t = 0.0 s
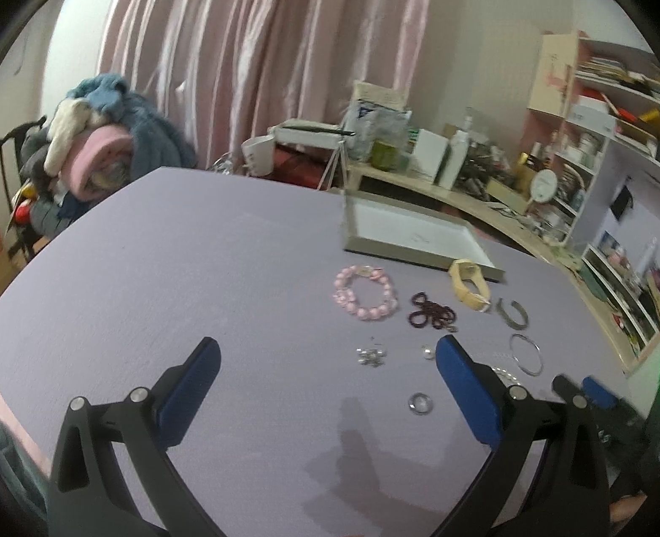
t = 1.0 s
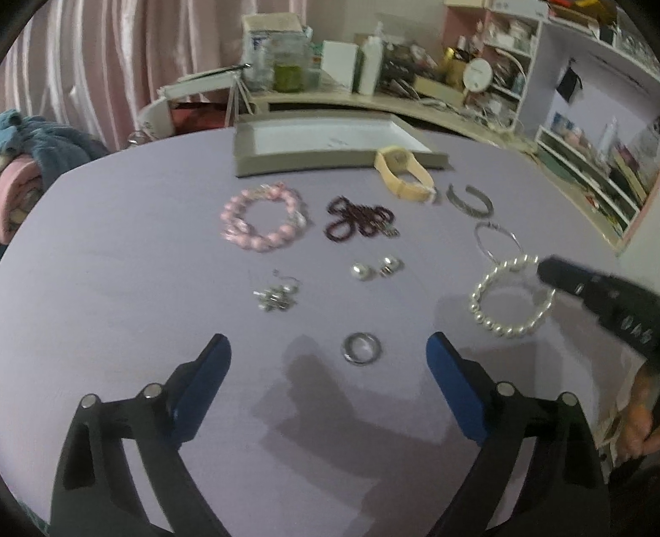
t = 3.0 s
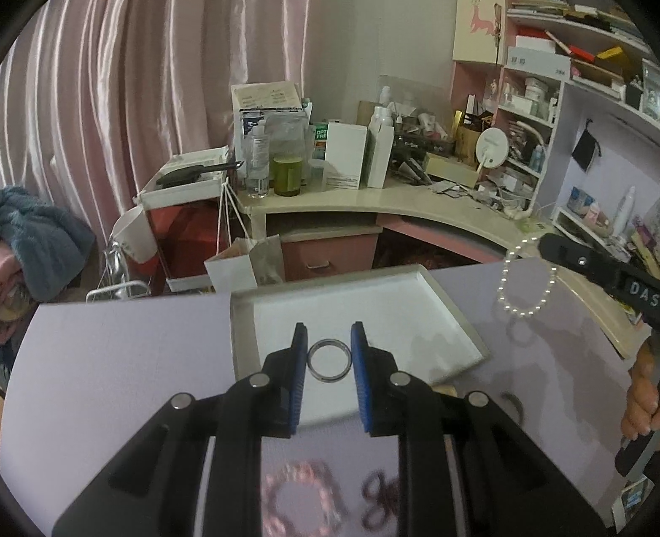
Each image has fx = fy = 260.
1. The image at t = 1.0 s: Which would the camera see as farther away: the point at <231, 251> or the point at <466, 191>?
the point at <466, 191>
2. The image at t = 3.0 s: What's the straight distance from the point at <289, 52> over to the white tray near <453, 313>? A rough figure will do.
36 inches
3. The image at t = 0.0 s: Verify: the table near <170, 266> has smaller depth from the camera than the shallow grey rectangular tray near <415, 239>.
yep
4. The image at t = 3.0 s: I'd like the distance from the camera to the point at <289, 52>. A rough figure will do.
25 inches
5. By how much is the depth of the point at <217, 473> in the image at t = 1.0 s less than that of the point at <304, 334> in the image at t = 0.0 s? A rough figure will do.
6 inches
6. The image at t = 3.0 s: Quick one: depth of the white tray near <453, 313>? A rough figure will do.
14 inches
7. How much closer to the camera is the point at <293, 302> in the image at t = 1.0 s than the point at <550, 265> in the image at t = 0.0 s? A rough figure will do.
16 inches
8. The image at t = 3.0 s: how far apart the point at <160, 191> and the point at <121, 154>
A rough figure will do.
17 inches
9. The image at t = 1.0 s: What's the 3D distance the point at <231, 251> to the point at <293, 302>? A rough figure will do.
3 inches
